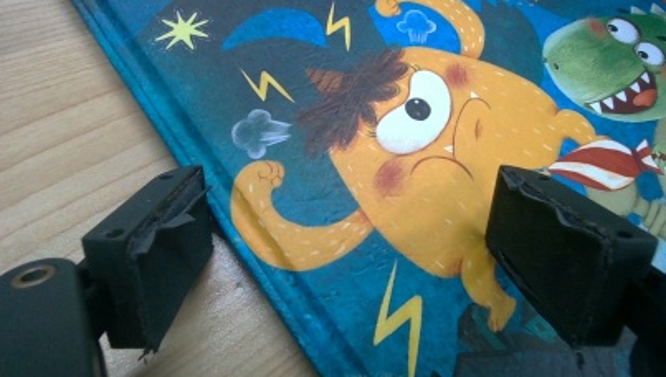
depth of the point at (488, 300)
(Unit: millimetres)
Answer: Roughly 93 mm from the viewpoint.
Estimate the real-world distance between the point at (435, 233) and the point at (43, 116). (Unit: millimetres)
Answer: Close to 122 mm.
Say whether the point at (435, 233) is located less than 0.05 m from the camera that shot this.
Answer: nope
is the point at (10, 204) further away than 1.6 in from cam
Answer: yep
